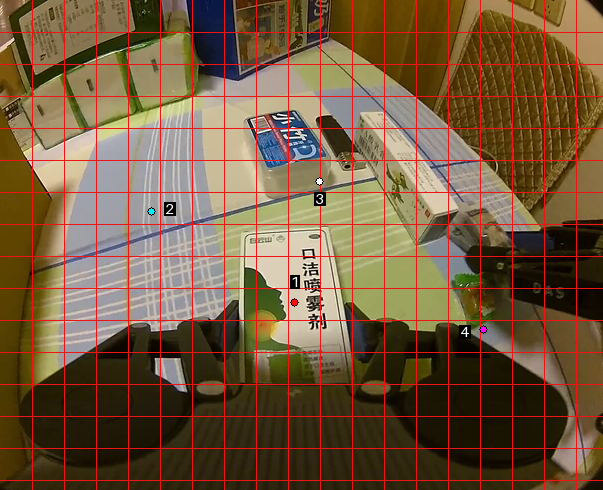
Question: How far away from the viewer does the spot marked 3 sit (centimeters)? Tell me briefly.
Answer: Approximately 23.2 centimetres.

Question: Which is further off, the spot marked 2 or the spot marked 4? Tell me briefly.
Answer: That's the spot marked 2.

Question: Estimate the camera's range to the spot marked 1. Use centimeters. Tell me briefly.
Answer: That's 14.1 centimetres.

